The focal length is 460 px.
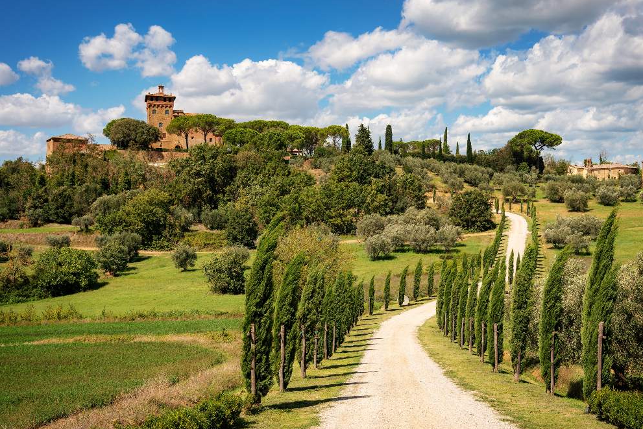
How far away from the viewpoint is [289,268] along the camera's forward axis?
746 inches

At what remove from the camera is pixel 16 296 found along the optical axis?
59544mm

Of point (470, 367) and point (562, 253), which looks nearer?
point (562, 253)

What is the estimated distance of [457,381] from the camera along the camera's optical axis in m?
21.3

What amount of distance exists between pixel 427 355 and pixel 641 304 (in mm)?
12148

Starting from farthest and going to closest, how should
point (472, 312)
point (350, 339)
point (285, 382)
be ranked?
1. point (350, 339)
2. point (472, 312)
3. point (285, 382)

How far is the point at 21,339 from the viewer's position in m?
36.2

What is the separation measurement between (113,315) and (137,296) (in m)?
9.77

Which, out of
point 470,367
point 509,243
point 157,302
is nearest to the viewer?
point 470,367

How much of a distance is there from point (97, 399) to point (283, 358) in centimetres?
783

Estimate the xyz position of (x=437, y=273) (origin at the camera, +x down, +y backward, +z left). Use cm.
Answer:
(888, -6855, -1738)

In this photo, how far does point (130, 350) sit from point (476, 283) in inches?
964

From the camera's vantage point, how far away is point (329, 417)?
49.8 ft

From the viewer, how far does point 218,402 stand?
1369cm

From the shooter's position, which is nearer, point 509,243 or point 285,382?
point 285,382

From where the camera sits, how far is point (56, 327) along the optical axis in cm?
4214

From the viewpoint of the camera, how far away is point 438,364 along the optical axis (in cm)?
2563

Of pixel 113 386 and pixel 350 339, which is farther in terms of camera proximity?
pixel 350 339

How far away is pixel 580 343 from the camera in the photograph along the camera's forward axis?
2182 centimetres

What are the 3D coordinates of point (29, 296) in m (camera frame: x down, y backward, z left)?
(10.63, -60.44, 37.35)

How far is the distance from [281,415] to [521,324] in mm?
13229

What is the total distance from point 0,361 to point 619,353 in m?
33.7

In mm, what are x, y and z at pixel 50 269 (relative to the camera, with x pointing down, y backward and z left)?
(7189, -61568, 35330)
